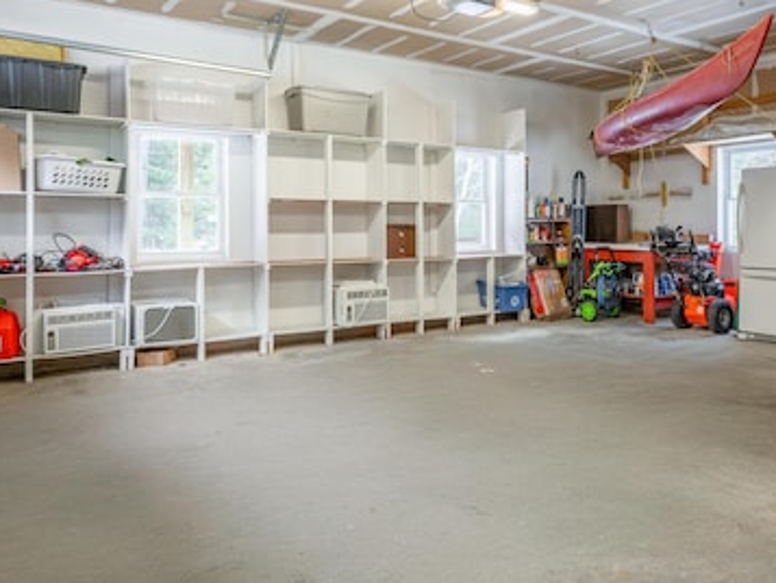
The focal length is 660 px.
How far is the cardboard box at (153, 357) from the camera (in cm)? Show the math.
Edge pixels: (134, 358), (177, 355)
Real span ≈ 35.7 cm
Apparent span = sqrt((177 - 134)^2 + (358 - 355)^2) = 43 px
Distance from the camera = focal length * real span / apparent span = 660 * 35.7 / 43 = 548.0 cm
